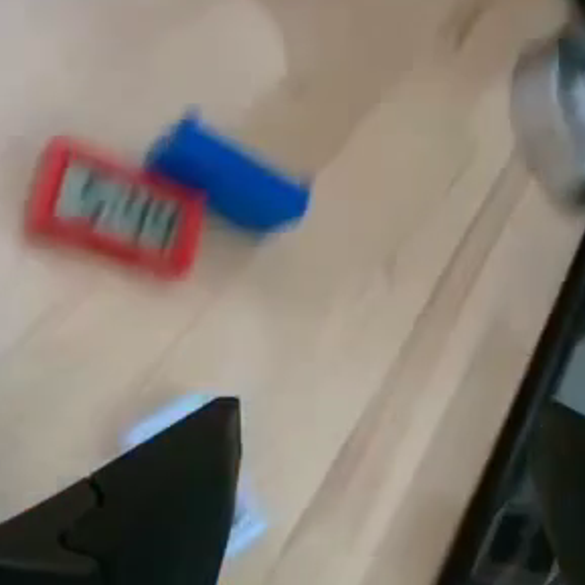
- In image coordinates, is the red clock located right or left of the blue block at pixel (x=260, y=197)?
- left
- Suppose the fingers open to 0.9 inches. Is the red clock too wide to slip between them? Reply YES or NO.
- YES
